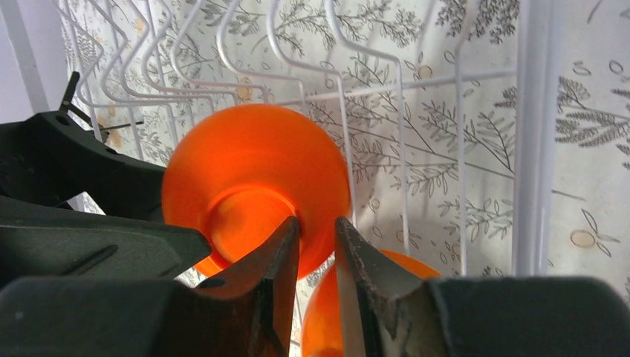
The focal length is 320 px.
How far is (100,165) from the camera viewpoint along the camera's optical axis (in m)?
0.190

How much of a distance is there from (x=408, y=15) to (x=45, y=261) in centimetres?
19.9

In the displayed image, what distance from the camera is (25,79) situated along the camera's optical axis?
0.498m

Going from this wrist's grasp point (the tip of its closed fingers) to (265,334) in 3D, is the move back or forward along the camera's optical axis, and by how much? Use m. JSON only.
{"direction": "back", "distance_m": 0.081}

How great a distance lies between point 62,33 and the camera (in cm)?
46.4

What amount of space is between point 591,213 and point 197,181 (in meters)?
0.180

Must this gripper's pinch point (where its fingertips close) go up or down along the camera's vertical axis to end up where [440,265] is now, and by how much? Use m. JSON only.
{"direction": "down", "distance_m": 0.031}

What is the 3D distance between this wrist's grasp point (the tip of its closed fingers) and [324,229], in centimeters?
0.8

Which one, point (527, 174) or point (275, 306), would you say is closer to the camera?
point (275, 306)

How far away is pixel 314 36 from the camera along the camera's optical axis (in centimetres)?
20.5

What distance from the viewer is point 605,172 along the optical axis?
0.439 ft

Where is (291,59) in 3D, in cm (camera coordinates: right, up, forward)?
(-1.8, 8.4, 22.0)

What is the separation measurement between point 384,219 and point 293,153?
8.3 cm

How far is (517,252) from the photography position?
16.2 cm

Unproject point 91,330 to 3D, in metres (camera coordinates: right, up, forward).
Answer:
(-0.022, -0.014, 0.031)

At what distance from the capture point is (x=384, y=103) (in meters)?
0.187

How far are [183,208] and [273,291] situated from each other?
10.0 cm

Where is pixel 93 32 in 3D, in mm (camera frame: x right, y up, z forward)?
(-282, 188, 399)

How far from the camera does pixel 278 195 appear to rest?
0.490 feet

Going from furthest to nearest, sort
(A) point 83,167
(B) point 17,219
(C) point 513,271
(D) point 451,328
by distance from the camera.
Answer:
(A) point 83,167
(C) point 513,271
(B) point 17,219
(D) point 451,328

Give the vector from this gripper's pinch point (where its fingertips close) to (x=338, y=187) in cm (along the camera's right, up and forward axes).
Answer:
(1.1, 1.6, 0.9)

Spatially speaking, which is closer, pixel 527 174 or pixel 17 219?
pixel 17 219

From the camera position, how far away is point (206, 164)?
0.505ft

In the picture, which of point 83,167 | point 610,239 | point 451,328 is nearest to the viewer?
point 451,328

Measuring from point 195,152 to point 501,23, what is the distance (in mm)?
154

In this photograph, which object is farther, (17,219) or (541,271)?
(541,271)

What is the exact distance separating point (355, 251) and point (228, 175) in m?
0.079
